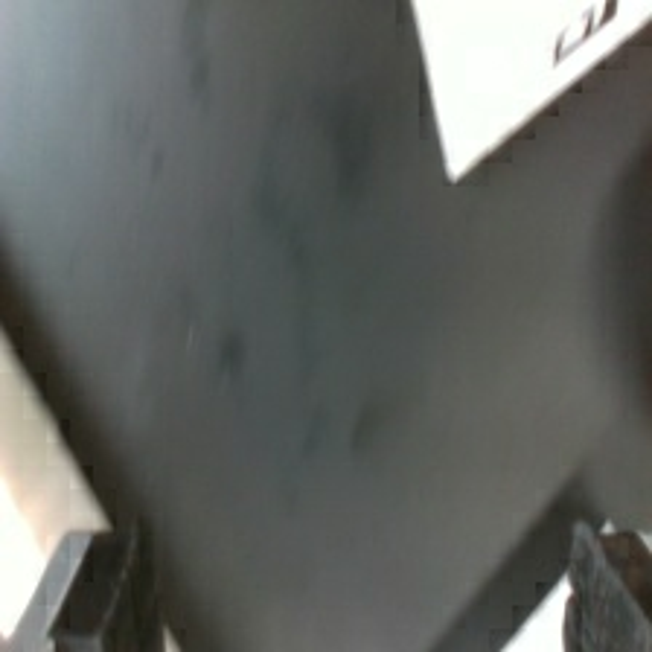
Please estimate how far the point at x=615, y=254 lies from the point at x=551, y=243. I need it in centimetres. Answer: My estimate is 2.3 cm.
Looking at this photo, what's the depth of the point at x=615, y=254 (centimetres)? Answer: Estimated at 16.4 cm.
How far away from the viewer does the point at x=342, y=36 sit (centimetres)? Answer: 15.7 cm.
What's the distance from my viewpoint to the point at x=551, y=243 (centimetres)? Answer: Approximately 16.4 cm.
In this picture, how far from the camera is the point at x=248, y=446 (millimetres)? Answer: Roughly 178 mm.
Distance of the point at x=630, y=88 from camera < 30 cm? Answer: Yes
